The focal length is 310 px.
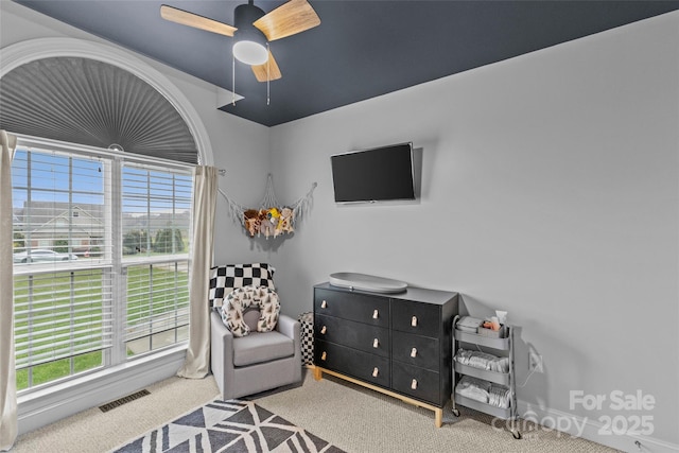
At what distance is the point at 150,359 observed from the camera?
271cm

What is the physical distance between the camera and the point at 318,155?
133 inches

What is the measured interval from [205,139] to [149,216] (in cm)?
91

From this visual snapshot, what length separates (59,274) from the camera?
227 cm

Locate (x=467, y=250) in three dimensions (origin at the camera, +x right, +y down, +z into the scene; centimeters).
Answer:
(103, 20, 249)

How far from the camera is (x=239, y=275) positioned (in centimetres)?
309

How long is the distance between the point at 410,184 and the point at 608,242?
1.38 meters

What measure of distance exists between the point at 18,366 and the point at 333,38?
10.0ft

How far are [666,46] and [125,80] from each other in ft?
12.3

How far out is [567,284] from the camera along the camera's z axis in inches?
83.2

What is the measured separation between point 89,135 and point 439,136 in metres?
2.76

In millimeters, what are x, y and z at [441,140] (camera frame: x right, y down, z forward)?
(862, -724, 2611)

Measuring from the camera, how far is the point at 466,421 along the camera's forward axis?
2.24 m

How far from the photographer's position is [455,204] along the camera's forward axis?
2.55 m

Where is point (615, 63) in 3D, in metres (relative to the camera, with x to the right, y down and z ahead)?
(1.74, -1.03, 1.95)

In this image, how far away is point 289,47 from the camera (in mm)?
2223

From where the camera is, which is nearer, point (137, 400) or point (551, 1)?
point (551, 1)

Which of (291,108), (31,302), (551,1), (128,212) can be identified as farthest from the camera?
(291,108)

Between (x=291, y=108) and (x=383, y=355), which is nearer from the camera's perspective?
(x=383, y=355)

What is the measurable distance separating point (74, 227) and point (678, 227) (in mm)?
3988

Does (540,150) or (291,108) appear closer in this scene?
(540,150)

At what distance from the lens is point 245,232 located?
3.51 meters

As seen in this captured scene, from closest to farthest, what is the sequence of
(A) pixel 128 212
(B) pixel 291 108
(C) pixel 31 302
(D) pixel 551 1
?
(D) pixel 551 1 → (C) pixel 31 302 → (A) pixel 128 212 → (B) pixel 291 108
